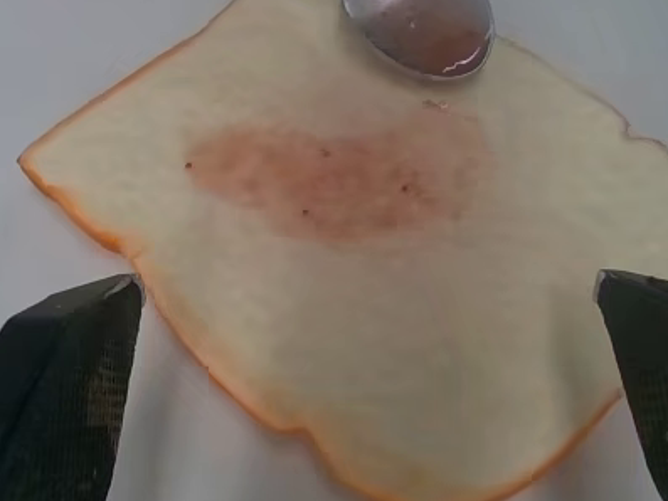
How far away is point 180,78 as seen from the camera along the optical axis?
0.17m

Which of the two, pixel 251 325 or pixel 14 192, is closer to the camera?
pixel 251 325

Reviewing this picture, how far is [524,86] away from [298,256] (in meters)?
0.07

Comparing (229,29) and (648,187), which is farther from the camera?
(229,29)

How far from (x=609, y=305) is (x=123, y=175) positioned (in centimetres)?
11.3

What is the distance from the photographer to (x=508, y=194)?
0.493ft

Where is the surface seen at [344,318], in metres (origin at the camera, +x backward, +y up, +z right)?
(-0.141, -0.015, 0.002)

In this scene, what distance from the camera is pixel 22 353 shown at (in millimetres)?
70

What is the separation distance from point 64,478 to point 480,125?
12.2 cm

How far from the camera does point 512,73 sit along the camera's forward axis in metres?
0.17

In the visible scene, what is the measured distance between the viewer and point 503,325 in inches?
5.39

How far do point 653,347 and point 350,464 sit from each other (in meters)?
0.06

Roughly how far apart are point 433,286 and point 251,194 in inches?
1.85

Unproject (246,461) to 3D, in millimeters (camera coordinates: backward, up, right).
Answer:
(-130, -42, -17)

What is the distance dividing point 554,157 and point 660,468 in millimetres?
87

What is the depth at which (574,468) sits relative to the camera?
4.87 inches

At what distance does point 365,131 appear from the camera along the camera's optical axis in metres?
0.16

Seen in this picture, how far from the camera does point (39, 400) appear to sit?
0.07 metres

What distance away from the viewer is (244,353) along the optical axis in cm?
13.9

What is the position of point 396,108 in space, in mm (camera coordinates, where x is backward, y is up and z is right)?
(-161, 34, 15)
